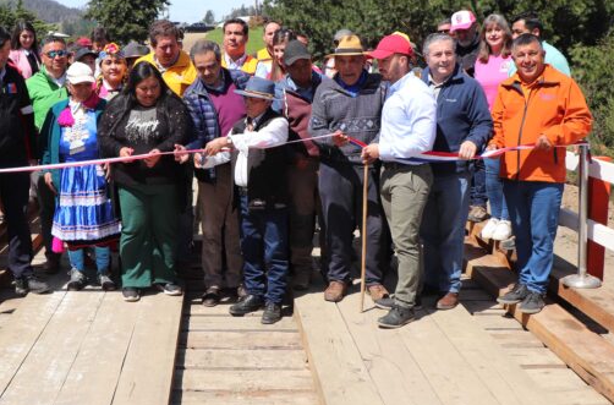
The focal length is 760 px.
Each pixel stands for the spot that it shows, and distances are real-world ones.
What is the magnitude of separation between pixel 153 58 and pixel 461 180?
2598mm

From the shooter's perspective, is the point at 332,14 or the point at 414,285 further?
the point at 332,14

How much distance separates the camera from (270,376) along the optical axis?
4495 mm

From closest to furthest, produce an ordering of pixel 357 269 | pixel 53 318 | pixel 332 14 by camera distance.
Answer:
pixel 53 318 → pixel 357 269 → pixel 332 14

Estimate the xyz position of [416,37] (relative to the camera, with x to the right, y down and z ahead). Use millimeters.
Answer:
(3864, -5876, 27079)

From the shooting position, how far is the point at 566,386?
4404mm

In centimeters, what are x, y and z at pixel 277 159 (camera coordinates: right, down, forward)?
(-20, -29, 508)

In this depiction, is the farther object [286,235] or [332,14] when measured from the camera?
[332,14]

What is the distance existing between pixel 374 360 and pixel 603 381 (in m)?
1.18

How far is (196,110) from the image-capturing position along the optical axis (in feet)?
17.3

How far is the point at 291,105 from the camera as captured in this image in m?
5.35

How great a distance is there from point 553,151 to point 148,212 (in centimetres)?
272

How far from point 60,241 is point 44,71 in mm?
1505

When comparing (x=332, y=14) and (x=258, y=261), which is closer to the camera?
(x=258, y=261)

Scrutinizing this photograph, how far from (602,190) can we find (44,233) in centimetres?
415

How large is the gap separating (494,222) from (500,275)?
1.51 ft

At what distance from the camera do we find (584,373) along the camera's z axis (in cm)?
445

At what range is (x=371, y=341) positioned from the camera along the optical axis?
465 centimetres

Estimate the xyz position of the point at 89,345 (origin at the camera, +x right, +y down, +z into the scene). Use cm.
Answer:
(-129, 85, 447)

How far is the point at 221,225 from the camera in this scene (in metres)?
5.40

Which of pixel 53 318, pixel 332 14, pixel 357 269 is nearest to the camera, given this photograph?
pixel 53 318

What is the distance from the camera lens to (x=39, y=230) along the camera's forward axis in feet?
23.5

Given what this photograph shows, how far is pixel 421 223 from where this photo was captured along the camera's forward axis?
17.2ft
